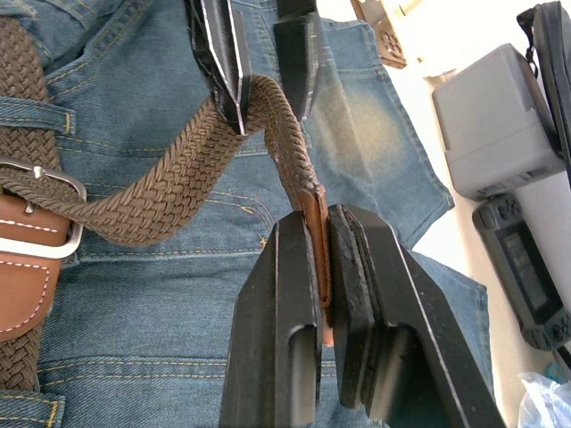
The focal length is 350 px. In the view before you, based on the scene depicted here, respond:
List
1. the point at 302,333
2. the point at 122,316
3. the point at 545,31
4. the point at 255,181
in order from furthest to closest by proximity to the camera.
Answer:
the point at 545,31 → the point at 255,181 → the point at 122,316 → the point at 302,333

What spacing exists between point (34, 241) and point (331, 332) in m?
0.138

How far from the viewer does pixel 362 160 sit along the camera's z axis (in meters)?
0.374

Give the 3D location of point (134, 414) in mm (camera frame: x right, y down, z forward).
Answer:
(-70, 95, 168)

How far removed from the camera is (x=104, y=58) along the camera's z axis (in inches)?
8.45

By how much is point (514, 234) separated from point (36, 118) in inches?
21.81

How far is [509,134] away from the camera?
0.463 metres

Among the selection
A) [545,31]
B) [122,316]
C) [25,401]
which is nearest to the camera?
[25,401]

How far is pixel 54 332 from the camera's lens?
156 mm

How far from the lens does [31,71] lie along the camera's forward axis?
168 millimetres

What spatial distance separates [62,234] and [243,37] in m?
0.115

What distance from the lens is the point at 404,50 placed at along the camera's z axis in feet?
1.920

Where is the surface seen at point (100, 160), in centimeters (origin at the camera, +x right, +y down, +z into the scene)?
(-10.1, -2.9, 19.8)

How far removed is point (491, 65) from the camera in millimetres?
502

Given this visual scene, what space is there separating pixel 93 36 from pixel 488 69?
513mm

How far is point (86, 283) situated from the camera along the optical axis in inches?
6.79

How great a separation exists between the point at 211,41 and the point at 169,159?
46mm

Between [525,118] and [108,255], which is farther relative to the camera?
[525,118]

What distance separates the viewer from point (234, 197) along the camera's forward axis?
25.3 cm

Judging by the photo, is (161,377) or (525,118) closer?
(161,377)

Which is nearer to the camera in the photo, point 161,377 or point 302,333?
point 302,333

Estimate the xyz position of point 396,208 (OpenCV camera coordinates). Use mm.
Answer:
(124, -5, 389)

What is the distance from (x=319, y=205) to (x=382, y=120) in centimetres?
38.6
